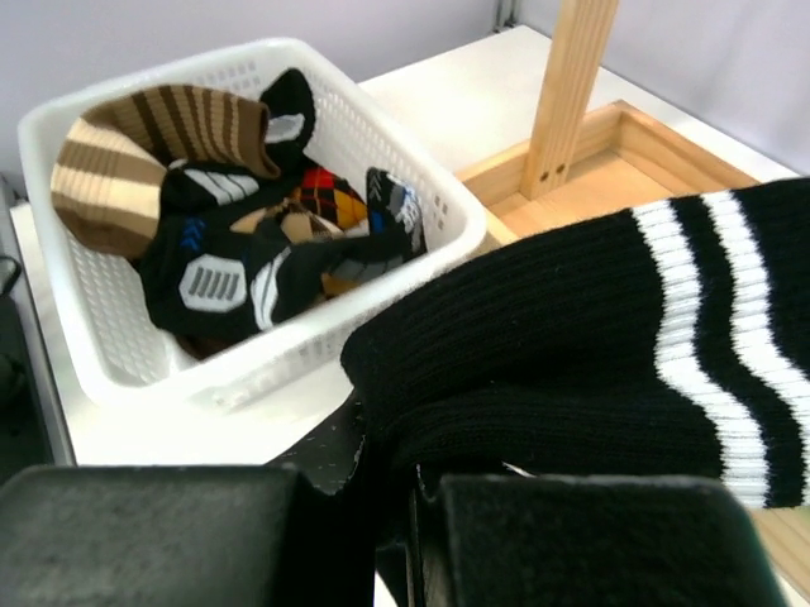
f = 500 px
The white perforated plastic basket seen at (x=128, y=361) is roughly 26.8 cm across.
